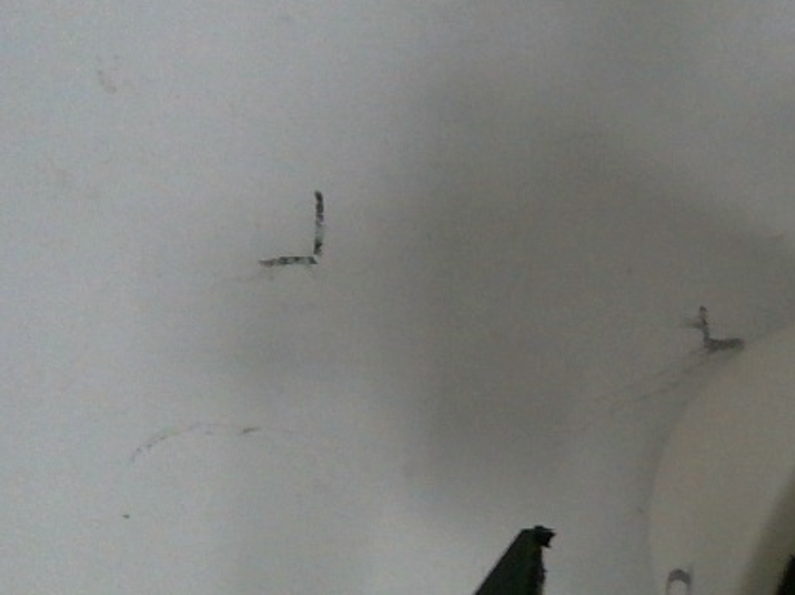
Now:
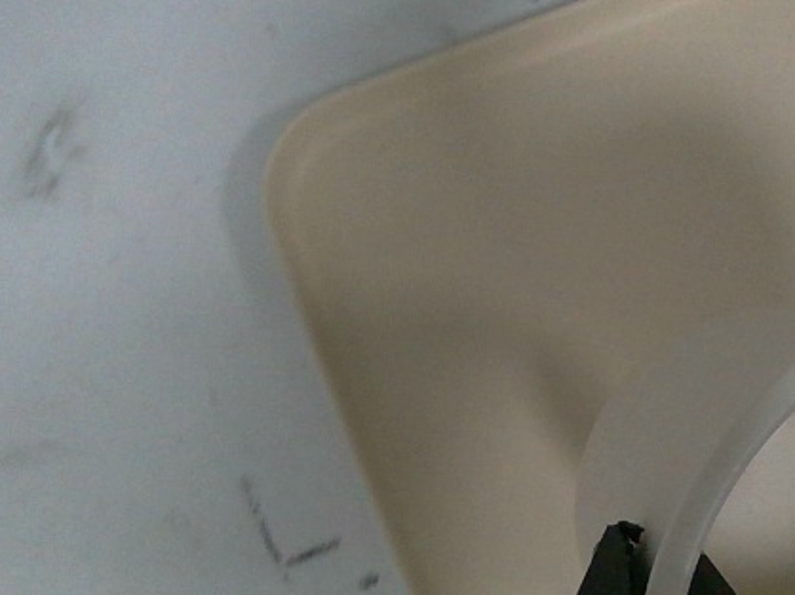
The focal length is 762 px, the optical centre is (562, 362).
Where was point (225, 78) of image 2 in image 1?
out of view
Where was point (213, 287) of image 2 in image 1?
out of view
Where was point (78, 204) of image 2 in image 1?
out of view
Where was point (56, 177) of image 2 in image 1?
out of view
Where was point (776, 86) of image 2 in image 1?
out of view
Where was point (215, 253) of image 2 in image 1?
out of view
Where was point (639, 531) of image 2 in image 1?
on the gripper
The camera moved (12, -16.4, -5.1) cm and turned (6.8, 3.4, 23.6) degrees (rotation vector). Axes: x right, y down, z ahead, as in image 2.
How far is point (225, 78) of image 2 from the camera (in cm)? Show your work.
Match in image 1: out of view, so can't triangulate
Estimated depth ≈ 24.3 cm
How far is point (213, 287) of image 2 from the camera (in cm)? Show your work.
Match in image 1: out of view, so can't triangulate
Estimated depth ≈ 23.4 cm
